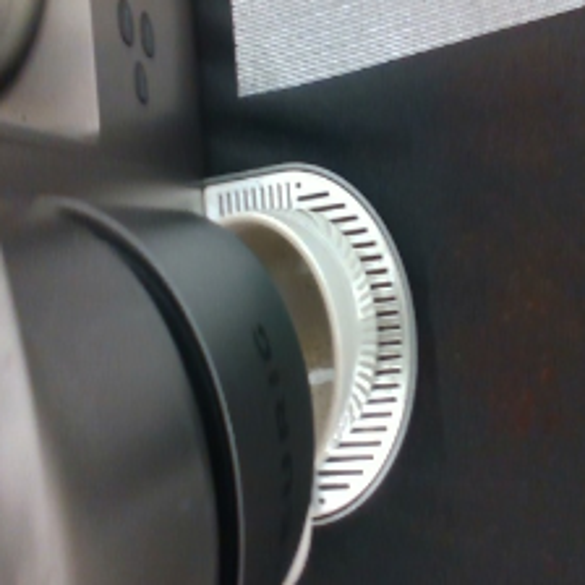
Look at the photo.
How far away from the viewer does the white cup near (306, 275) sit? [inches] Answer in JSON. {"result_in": 15.5}
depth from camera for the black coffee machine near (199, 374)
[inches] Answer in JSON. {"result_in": 6.0}
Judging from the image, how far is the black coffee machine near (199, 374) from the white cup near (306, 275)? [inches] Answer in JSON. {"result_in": 9.6}
